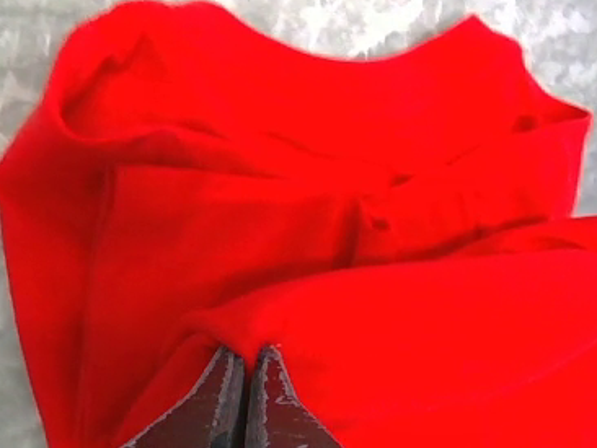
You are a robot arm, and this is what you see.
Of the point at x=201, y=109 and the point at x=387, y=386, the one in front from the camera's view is the point at x=387, y=386.
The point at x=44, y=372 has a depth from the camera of 18 cm.
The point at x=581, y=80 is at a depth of 34 cm.
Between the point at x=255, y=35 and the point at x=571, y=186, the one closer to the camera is the point at x=255, y=35.
